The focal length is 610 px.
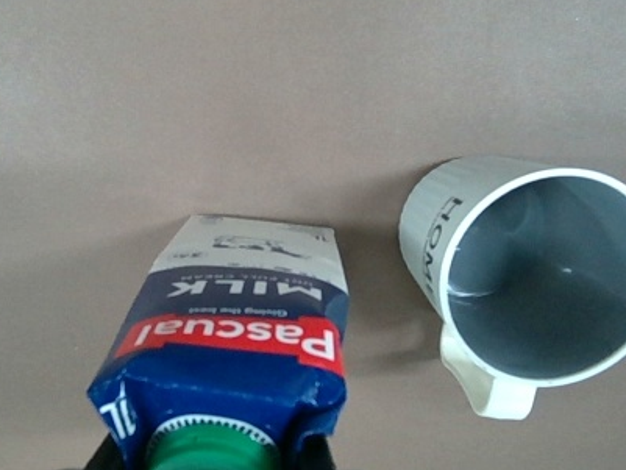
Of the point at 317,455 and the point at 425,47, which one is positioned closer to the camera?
the point at 317,455

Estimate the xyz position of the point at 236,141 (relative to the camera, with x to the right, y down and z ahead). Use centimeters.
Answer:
(-3.9, -4.8, 30.6)

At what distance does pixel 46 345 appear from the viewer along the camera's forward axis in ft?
1.057

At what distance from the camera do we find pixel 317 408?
139 millimetres

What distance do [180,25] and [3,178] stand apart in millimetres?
122

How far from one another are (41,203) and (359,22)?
187mm

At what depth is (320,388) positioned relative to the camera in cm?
14.0

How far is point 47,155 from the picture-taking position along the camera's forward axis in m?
0.302

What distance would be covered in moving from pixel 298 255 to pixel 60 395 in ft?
0.595

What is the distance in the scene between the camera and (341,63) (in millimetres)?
301

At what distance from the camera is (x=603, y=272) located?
0.855ft

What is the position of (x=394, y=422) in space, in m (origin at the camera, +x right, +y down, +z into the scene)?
(0.045, 0.105, 0.342)

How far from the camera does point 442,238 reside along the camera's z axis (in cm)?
23.5

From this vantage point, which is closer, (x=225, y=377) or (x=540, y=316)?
(x=225, y=377)

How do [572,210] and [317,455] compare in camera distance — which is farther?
[572,210]

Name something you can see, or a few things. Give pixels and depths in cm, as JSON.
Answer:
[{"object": "table", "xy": [63, 47], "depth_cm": 29.2}, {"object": "blue carton", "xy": [228, 358], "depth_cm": 14.3}, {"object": "cup", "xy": [539, 274], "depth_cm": 31.0}]

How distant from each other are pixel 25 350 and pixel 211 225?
13.7 cm

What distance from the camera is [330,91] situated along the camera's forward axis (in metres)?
0.303
